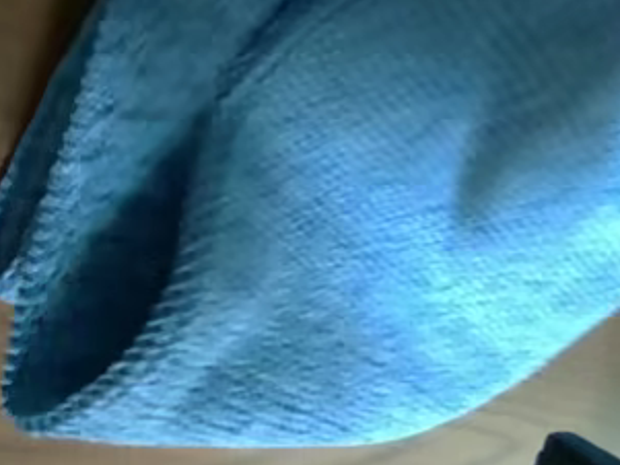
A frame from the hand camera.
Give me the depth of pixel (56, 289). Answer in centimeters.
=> 10.5 centimeters
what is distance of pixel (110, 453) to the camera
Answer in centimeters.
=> 17.9 centimeters
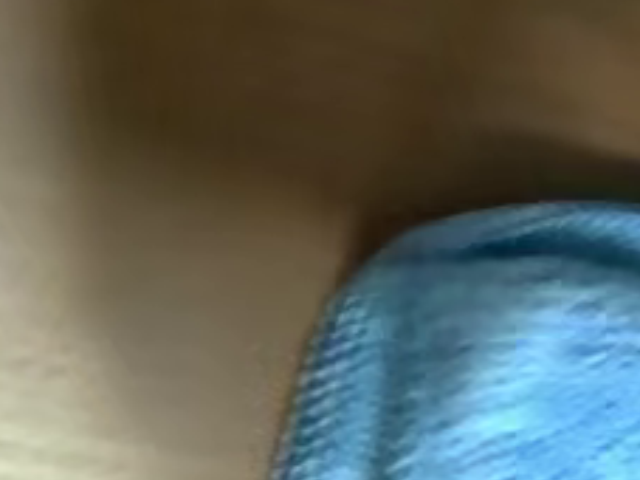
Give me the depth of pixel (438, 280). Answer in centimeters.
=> 12.8 centimeters
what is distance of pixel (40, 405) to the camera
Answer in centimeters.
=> 13.0 centimeters
